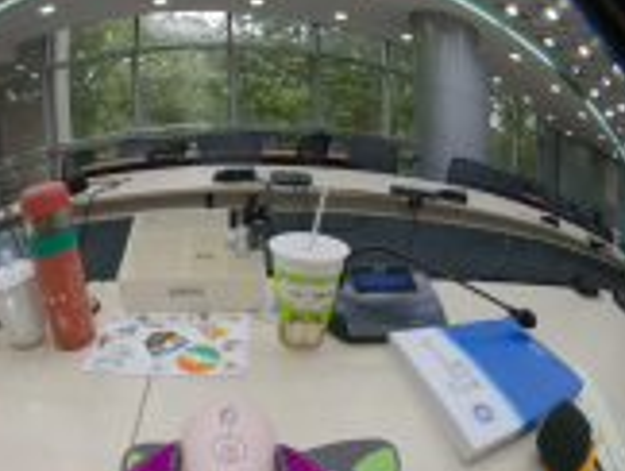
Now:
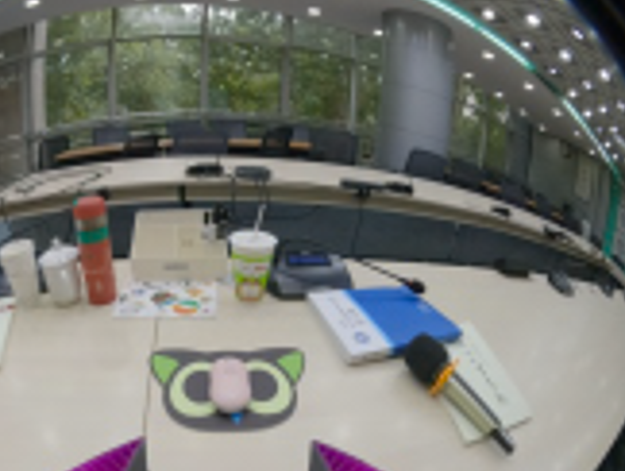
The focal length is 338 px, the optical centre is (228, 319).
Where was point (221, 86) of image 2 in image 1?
[252, 104]
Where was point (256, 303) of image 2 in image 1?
[312, 351]
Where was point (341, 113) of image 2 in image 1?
[374, 126]
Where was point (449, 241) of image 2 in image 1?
[500, 256]
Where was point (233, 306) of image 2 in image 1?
[275, 358]
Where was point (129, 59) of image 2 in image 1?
[156, 74]
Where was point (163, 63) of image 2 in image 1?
[192, 79]
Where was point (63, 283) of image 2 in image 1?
[11, 316]
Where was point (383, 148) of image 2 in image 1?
[423, 157]
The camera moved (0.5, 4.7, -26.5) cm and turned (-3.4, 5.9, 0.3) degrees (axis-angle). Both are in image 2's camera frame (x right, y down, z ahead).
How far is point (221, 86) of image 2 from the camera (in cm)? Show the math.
In image 1: (252, 104)
Lens distortion: too large to triangulate
Depth by eye ≈ 434.7 cm
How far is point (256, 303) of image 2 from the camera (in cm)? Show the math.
In image 1: (312, 351)
Lens distortion: small
With the camera's turn undone = (312, 351) rotated by (3.4, -5.9, -0.3) degrees = (276, 330)
Shift in y = 330 - 303 = 27 px
Pixels from centre = 330 - 319 = 11 px
Depth = (focal length · move down - pixels from centre · move ahead) / shift = (338 · 4.7 - 11 · (-26.5)) / 27 = (1588.6 - (-291.5)) / 27 = 1880.1 / 27 = 69.6 cm
